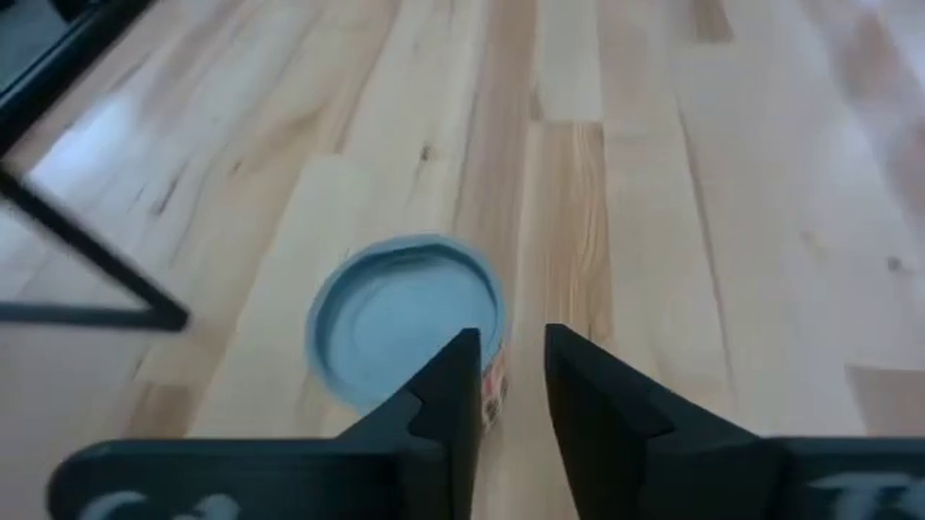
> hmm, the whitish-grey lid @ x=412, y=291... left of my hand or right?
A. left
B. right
A
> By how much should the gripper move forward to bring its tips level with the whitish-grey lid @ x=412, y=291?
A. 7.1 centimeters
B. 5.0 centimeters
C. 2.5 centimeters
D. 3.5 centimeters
B
